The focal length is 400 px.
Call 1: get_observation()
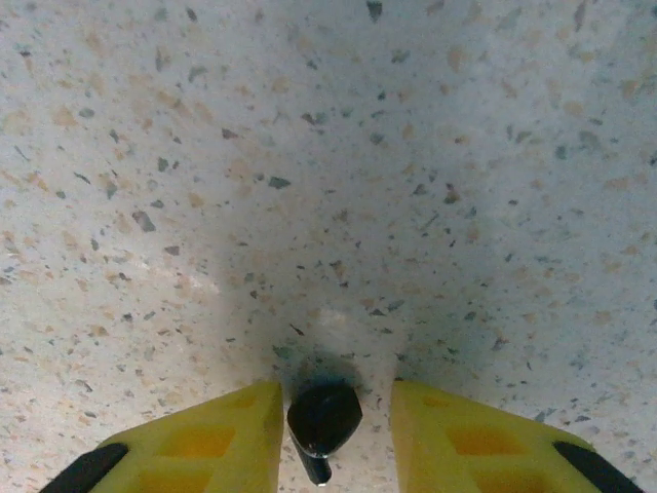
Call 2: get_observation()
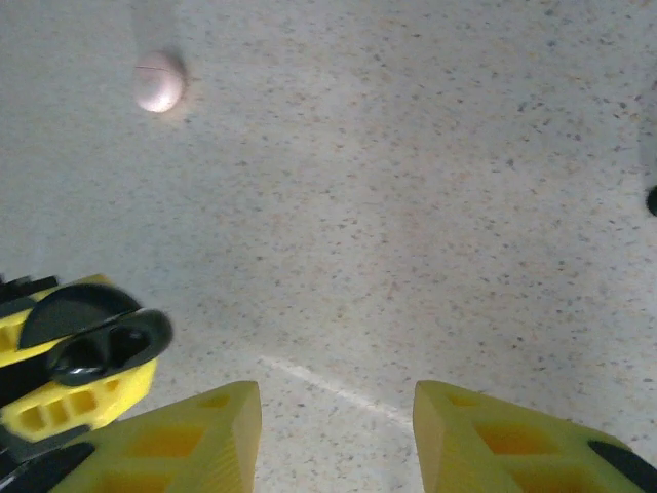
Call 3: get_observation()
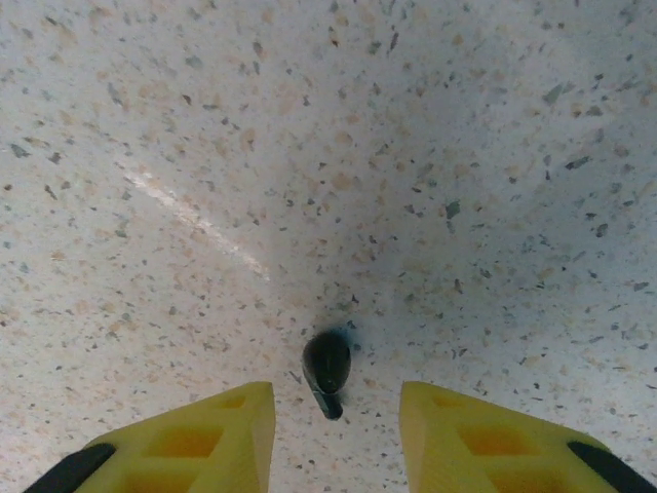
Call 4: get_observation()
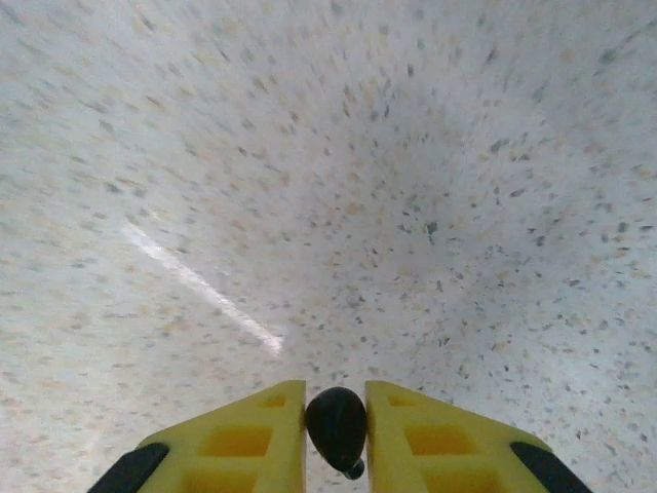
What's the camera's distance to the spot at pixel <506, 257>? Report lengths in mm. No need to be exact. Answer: approximately 132 mm
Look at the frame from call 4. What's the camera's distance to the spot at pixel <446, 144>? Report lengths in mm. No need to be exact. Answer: approximately 124 mm
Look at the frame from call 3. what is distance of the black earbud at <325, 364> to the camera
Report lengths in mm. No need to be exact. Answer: approximately 104 mm
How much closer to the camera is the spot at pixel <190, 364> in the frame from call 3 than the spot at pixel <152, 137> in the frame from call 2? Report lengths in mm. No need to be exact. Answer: 229 mm
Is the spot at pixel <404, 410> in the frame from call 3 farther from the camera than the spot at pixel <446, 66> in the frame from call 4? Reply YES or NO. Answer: NO
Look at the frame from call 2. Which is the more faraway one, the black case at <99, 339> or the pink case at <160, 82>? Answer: the pink case
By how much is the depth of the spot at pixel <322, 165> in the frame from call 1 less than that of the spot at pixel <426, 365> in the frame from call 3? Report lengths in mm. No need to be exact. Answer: 46 mm
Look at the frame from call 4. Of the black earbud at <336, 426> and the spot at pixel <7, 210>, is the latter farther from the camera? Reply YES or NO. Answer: YES
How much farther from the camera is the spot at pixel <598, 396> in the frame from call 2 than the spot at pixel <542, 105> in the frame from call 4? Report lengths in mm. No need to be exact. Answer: 91 mm
